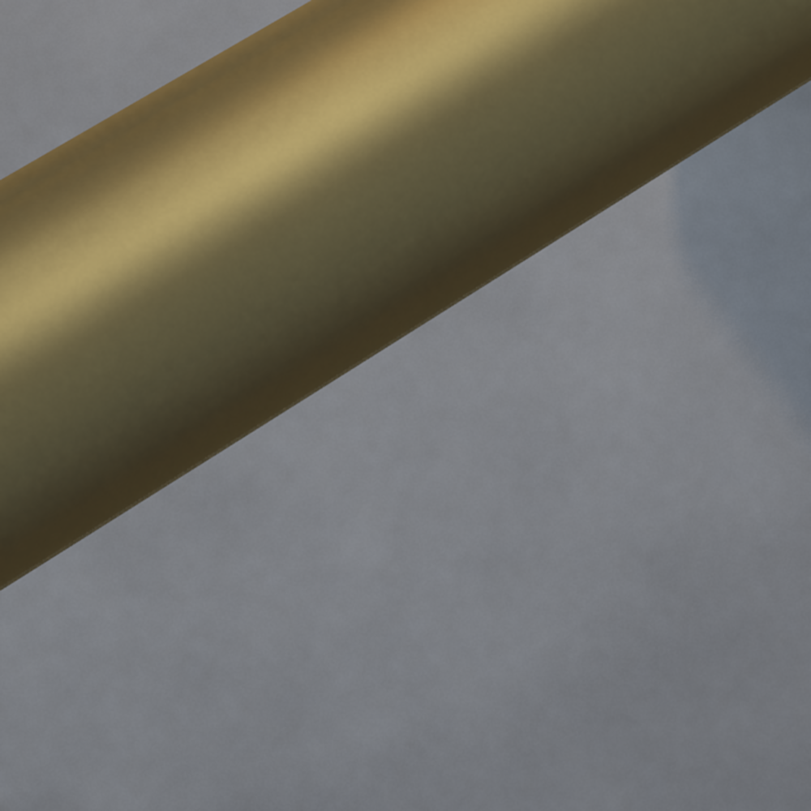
depth reading for the spot at pixel (787, 361) = 1001 millimeters.
estimated depth of the spot at pixel (389, 2) = 558 millimeters.
the spot at pixel (525, 121) depth from viewpoint = 553 millimeters.
depth reading for the spot at pixel (614, 139) = 565 millimeters.
distance camera to the spot at pixel (136, 290) = 526 millimeters.
the spot at pixel (243, 352) distance to camera = 536 millimeters.
the spot at pixel (436, 67) camera range = 549 millimeters.
